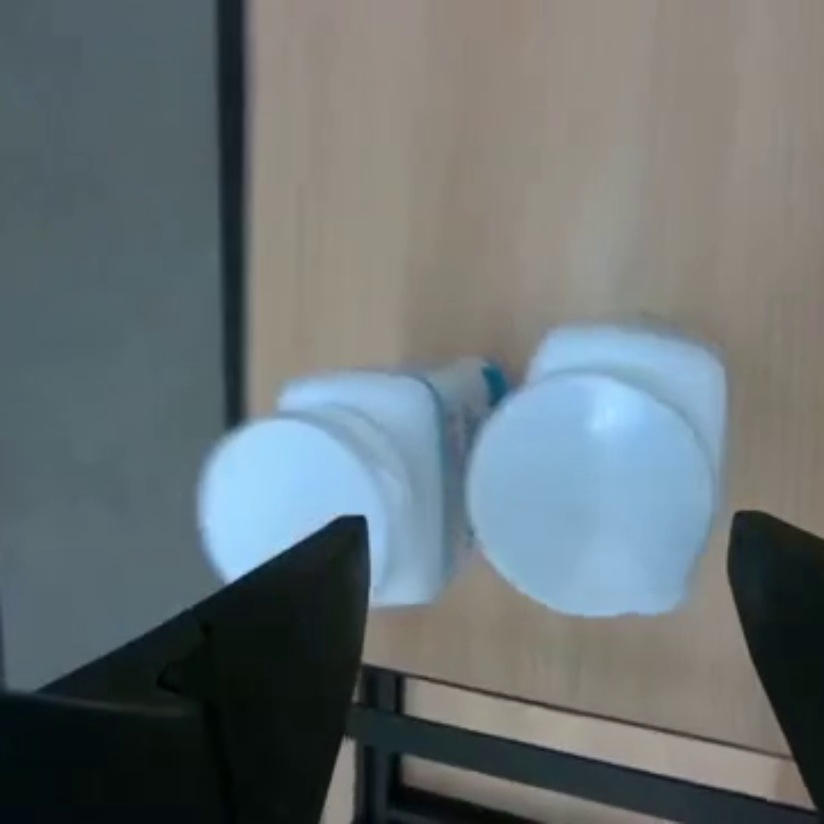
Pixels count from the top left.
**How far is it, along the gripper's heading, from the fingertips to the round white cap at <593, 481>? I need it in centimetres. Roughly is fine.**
The round white cap at <593, 481> is 1cm ahead.

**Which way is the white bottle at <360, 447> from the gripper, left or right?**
Left, as far as I can tell.

